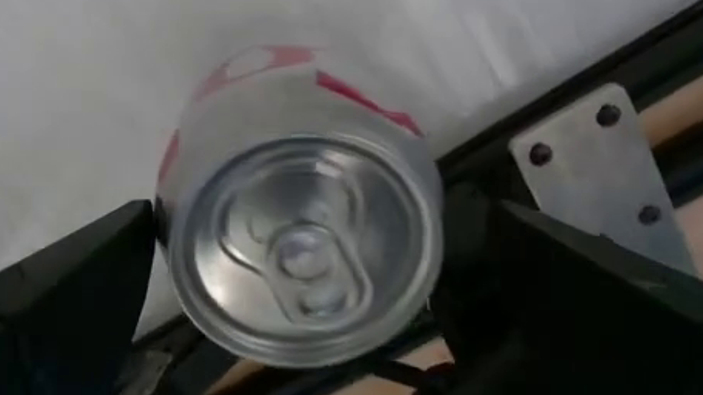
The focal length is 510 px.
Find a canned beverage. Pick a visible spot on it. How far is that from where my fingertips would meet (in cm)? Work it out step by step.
Where the fingertips would meet: at (326, 230), depth ≈ 10.9 cm
Canned beverage: at (301, 202), depth ≈ 9.7 cm
Forward = object depth - fingertip depth = 9.7 - 10.9 = -1.2 cm
Right of the fingertips ≈ -0.6 cm
Down from the fingertips ≈ -0.7 cm
Total distance = sqrt(forward^2 + right^2 + down^2) = sqrt((-1.2)^2 + (-0.6)^2 + (-0.7)^2) = 1.5 cm
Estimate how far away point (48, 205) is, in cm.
23.2
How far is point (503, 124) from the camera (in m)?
0.22
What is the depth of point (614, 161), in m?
0.22
